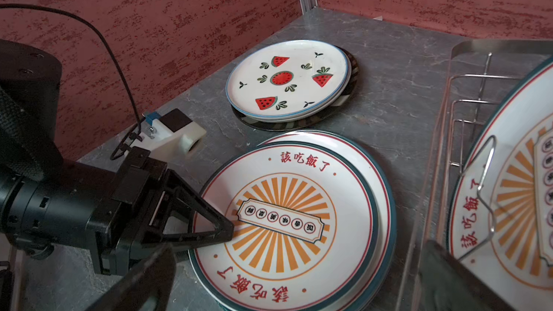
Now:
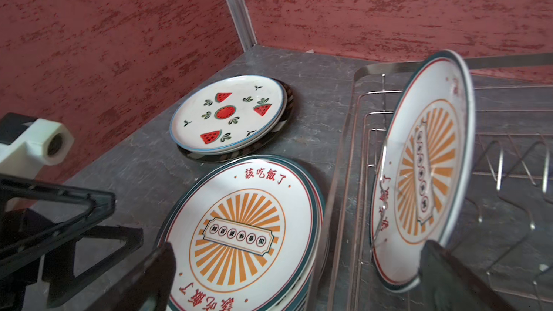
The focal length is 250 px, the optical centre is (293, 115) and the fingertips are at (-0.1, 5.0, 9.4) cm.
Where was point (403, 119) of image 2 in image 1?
[517, 116]
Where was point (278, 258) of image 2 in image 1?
[333, 248]
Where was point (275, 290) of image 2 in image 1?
[335, 286]
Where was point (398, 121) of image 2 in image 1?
[508, 117]
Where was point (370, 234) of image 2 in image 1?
[448, 246]
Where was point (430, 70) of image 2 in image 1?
out of view
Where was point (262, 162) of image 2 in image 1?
[305, 147]
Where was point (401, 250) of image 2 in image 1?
[502, 283]
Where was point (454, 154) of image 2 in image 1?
out of view
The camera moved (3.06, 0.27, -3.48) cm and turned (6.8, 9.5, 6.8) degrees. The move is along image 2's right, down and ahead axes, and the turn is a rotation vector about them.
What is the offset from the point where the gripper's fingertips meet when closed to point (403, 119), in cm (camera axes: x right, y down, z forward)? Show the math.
Match in image 1: (517, 116)
Lens distortion: small
Without the rotation = (517, 116) rotated by (-6.8, -9.5, -6.8) degrees = (452, 123)
Disparity in x = 452 − 403 = 49 px
Pixels from centre = 452 − 293 = 159 px
Depth = (focal length × move right − pixels from centre × move ahead) / disparity = (250 × 3.06 − 159 × (-3.48)) / 49 = (765 − (-553.32)) / 49 = 1318.32 / 49 = 26.9 cm
Right of the camera = (x − centre x) × depth / focal length = (403 − 293) × 26.9 / 250 = 11.8 cm
Down from the camera = (y − centre y) × depth / focal length = (119 − 115) × 26.9 / 250 = 0.4 cm
From the fingertips = (right, down, depth) − fingertips = (11.8, 0.4, 26.9) − (-0.1, 5.0, 9.4) = (11.9, -4.6, 17.5) cm
Would closing now pinch that exact spot? no
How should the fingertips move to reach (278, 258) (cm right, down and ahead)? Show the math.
Match in image 1: (333, 248)
Lens distortion: small
Without the rotation = (333, 248) rotated by (-6.8, -9.5, -6.8) degrees = (311, 282)
Disparity in x = 311 − 278 = 33 px
Pixels from centre = 311 − 293 = 18 px
Depth = (focal length × move right − pixels from centre × move ahead) / disparity = (250 × 3.06 − 18 × (-3.48)) / 33 = (765 − (-62.64)) / 33 = 827.64 / 33 = 25.1 cm
Right of the camera ≈ -1.5 cm
Down from the camera ≈ 13.5 cm
From the fingertips = (right, down, depth) − fingertips = (-1.5, 13.5, 25.1) − (-0.1, 5.0, 9.4) = (-1.4, 8.5, 15.7) cm
Would closing now pinch that exact spot? no
